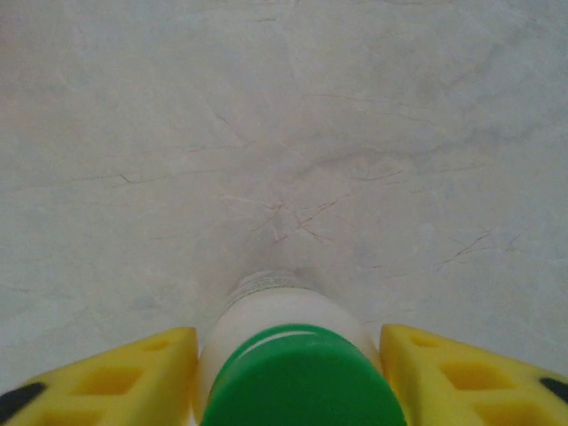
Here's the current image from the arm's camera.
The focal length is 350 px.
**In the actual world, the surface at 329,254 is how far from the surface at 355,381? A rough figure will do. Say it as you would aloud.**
eleven centimetres

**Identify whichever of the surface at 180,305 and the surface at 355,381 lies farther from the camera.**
the surface at 180,305

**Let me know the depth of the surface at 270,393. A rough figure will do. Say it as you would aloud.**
six centimetres

